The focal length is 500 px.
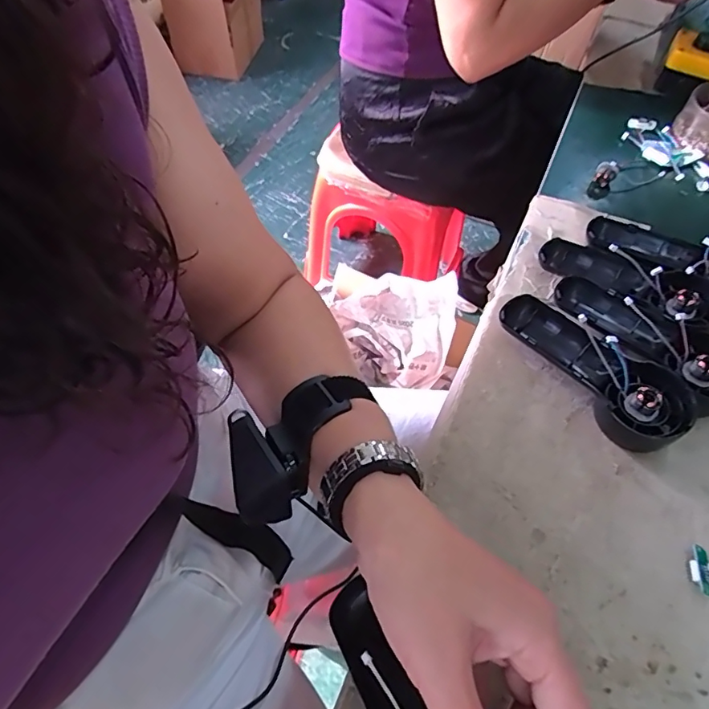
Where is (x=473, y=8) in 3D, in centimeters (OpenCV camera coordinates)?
(14.6, -42.4, 59.1)

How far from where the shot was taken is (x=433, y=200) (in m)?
0.89

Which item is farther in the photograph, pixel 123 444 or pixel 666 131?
pixel 666 131

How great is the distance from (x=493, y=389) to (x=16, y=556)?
307mm

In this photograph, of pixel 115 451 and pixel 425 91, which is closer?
pixel 115 451

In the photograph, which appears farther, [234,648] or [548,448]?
[234,648]

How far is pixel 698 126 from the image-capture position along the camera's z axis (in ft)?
1.86

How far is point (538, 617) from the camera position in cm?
21.8

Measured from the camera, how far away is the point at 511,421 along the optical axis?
36.7 cm

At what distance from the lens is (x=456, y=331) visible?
90.2cm

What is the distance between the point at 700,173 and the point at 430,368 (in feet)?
1.66

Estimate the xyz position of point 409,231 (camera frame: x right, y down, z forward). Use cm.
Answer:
(11.6, -25.2, 100.6)

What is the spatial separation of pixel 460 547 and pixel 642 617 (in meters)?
0.16

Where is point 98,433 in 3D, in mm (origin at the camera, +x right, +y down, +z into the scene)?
(-89, 27, 176)

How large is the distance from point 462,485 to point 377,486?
11.6cm

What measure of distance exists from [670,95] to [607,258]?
38.0 centimetres

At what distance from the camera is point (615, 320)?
1.300 ft

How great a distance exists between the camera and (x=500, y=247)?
3.735 feet

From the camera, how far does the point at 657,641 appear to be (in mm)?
291

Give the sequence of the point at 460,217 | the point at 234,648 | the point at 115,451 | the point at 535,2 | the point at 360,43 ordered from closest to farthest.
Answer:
the point at 115,451
the point at 234,648
the point at 535,2
the point at 360,43
the point at 460,217

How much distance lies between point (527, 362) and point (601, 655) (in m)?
0.20

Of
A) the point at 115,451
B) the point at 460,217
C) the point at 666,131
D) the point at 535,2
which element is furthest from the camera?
the point at 460,217

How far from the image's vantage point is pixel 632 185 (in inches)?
20.77
